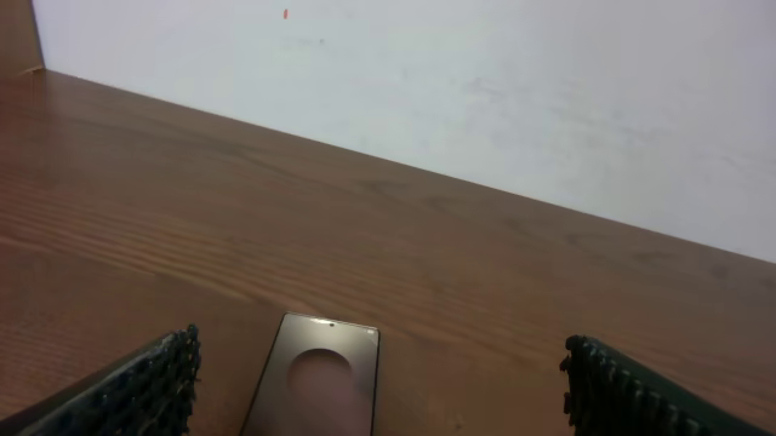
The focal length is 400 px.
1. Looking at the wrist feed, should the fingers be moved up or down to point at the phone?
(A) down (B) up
A
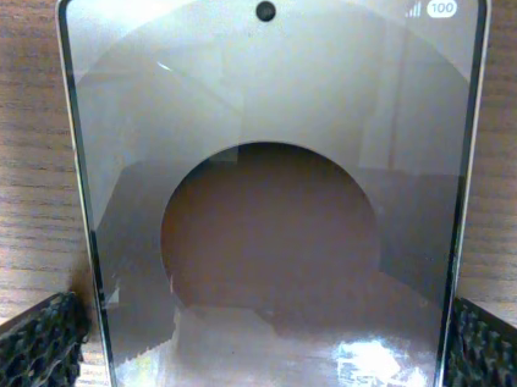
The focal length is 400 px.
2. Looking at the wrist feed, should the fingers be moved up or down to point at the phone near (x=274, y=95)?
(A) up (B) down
A
